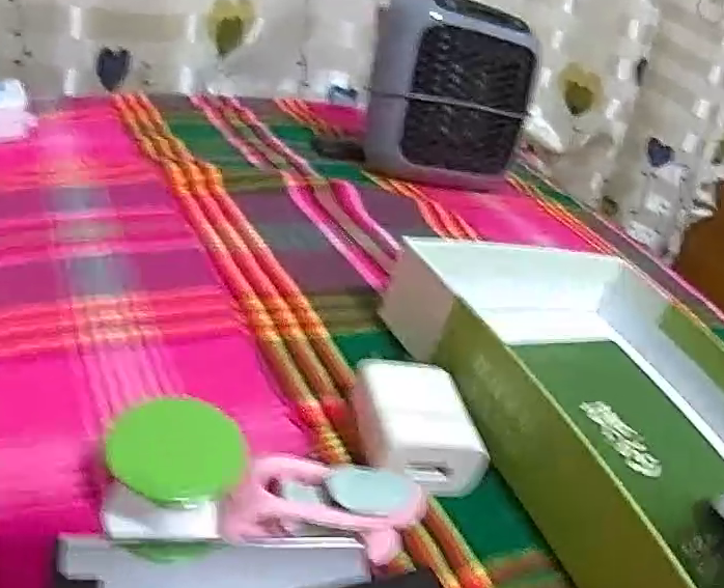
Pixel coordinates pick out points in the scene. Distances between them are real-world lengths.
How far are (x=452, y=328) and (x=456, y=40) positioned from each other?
241mm

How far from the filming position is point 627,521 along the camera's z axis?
15.5 cm

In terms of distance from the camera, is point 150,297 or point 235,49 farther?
point 235,49

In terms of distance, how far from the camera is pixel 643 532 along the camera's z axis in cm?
15.0

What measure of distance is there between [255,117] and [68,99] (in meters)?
0.15

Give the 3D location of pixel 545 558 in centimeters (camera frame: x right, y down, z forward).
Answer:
(5.8, 7.7, 17.7)

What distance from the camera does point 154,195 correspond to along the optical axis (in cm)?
32.2

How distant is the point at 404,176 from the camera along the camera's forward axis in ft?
1.40

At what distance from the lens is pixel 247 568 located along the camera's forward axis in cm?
13.2

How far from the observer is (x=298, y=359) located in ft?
0.75

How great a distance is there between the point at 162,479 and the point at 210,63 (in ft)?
1.99

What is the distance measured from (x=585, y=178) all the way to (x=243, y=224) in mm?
753

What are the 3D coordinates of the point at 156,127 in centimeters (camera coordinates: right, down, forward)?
(-13.7, -12.3, 42.5)

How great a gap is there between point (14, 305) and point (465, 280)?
181mm

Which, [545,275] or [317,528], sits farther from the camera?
[545,275]

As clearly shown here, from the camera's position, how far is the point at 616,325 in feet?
1.06

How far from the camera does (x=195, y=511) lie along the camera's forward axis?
142mm

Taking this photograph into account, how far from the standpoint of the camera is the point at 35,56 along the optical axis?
53.4cm

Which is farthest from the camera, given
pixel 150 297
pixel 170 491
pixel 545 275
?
pixel 545 275

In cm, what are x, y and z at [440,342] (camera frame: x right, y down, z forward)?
(2.8, 1.7, 22.8)

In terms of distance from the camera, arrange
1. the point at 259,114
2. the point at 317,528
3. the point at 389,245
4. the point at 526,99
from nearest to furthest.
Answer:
1. the point at 317,528
2. the point at 389,245
3. the point at 526,99
4. the point at 259,114

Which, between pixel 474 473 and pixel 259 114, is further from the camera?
pixel 259 114

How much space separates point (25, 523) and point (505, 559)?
0.445 feet
